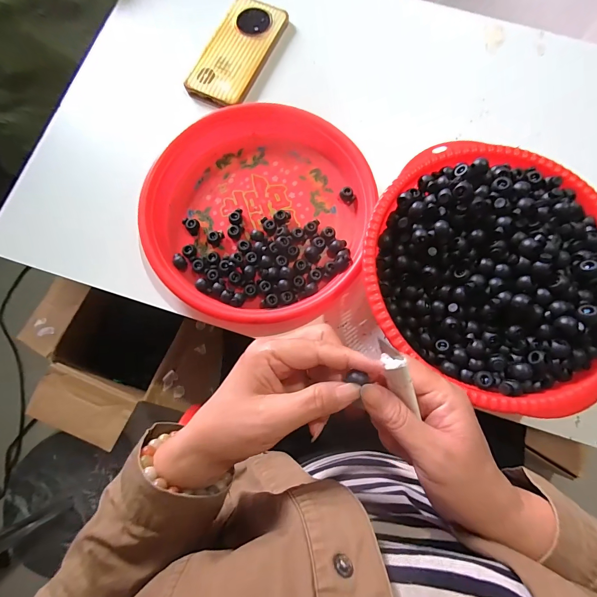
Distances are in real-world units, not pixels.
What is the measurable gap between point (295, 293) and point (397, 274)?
11.0 centimetres

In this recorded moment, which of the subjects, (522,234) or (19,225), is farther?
(19,225)

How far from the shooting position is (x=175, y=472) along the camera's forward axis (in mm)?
220

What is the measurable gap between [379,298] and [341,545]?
0.581 ft

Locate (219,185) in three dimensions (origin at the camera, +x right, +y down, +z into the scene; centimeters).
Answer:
(-9.4, -13.4, 39.8)

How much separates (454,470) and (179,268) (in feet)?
1.025

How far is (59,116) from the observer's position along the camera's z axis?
0.419m

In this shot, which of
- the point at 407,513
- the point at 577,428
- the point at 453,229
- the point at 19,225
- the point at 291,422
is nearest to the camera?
the point at 291,422

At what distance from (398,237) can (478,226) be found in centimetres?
6.9

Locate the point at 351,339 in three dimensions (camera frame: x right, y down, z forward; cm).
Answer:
(5.8, 4.5, 36.4)

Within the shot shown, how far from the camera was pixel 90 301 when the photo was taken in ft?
2.005

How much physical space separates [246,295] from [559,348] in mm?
284

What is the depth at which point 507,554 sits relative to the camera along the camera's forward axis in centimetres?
18.8

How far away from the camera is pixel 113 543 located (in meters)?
0.218

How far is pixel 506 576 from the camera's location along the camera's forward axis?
0.168 metres

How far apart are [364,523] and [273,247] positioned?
267mm

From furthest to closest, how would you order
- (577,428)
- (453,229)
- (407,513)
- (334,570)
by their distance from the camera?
(577,428) > (453,229) > (407,513) > (334,570)

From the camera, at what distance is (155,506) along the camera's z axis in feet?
0.705

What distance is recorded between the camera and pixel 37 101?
589mm

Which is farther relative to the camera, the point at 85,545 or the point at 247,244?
the point at 247,244

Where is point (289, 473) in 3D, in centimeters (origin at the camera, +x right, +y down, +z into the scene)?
(-0.9, 16.6, 32.0)

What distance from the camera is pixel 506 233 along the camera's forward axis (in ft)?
0.953
